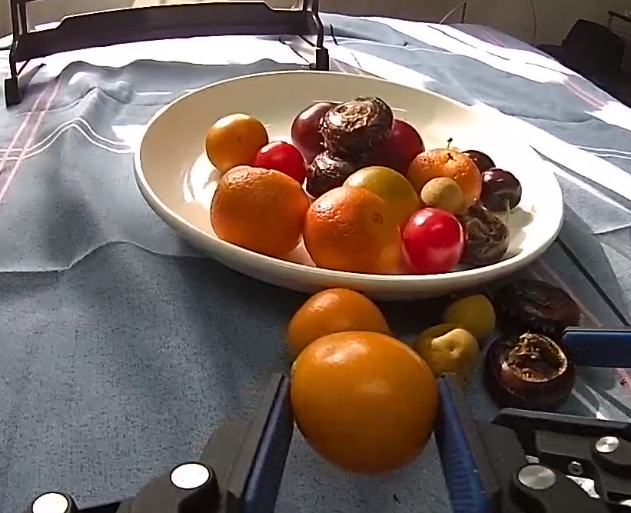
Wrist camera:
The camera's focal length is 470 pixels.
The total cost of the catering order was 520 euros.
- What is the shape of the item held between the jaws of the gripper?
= It is roughly spherical.
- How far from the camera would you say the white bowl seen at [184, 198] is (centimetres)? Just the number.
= 25.5
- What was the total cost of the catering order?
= 520 euros
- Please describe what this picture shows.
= A gripper holds an orange fruit in front of a pale dish of assorted fruits and dark, rounded produce on a table covered with a blue cloth.
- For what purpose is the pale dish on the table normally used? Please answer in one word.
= Serving
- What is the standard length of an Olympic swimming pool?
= An Olympic swimming pool is 50 metres long.
